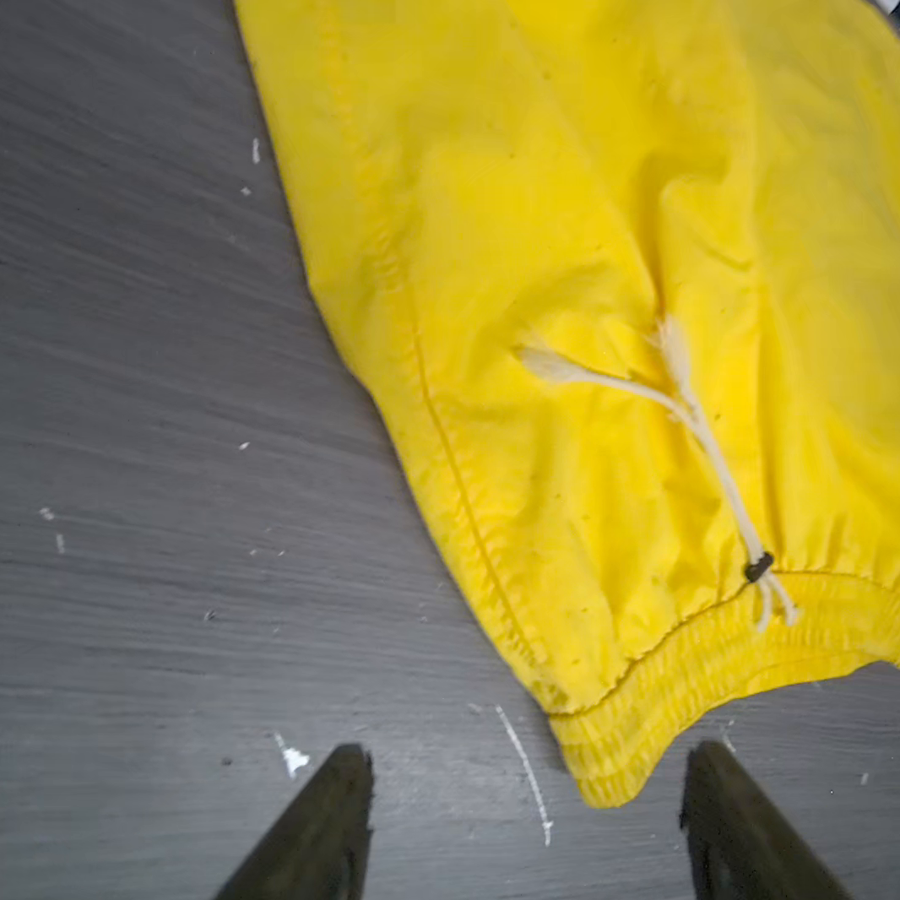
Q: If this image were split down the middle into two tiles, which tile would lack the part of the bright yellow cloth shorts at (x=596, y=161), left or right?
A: left
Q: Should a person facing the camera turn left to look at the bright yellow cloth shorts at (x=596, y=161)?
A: yes
